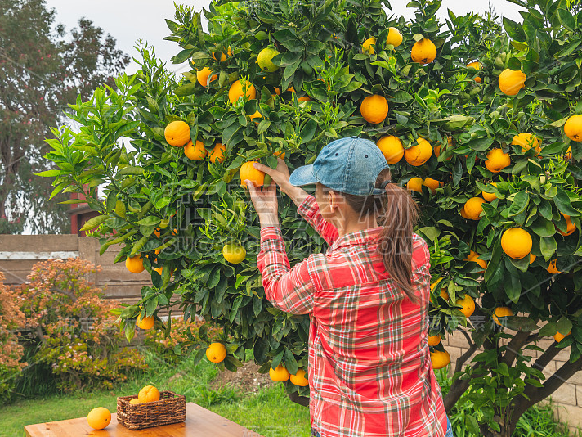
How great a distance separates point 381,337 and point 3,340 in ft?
16.7

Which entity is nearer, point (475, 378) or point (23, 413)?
point (475, 378)

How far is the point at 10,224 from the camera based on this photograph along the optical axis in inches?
507

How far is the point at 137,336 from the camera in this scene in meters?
6.66

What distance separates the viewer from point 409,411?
1.45 metres

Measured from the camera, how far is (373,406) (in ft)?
4.68

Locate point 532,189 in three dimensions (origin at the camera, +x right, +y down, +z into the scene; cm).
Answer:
(81, -10, 171)

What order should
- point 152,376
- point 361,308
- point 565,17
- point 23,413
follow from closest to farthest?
1. point 361,308
2. point 565,17
3. point 23,413
4. point 152,376

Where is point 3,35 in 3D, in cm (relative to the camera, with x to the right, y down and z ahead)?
(-725, -461, 1264)

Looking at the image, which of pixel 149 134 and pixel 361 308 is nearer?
pixel 361 308

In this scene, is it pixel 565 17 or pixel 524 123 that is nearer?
pixel 565 17

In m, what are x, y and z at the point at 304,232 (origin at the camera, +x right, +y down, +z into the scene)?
(0.05, 0.05, 1.87)

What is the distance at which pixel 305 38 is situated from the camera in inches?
69.6

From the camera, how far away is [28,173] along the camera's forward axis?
1316 cm

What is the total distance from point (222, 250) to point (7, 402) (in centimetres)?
502

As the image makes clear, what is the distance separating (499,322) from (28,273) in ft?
19.4

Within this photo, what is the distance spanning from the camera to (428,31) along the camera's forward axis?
218cm

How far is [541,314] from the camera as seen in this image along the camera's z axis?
82.6 inches

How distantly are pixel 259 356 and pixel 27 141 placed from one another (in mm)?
12631

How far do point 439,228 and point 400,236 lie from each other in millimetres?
751

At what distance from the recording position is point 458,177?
1995mm

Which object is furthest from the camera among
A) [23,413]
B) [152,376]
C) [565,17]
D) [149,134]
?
[152,376]

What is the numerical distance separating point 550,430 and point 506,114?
3.10 m
